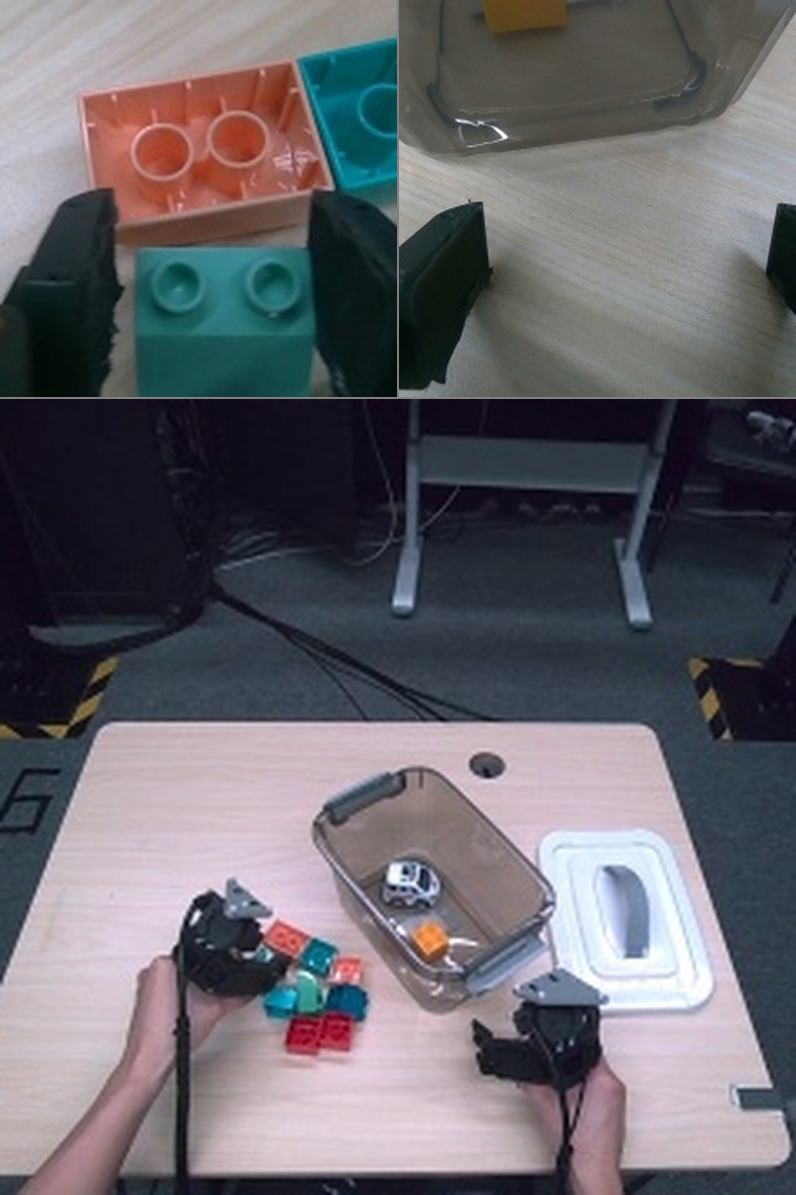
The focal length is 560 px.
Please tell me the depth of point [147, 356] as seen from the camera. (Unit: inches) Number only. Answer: 3.4
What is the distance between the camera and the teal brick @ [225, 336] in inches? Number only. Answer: 3.4
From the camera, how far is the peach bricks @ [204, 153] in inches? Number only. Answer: 4.7
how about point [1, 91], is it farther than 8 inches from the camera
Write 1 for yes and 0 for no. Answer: 0
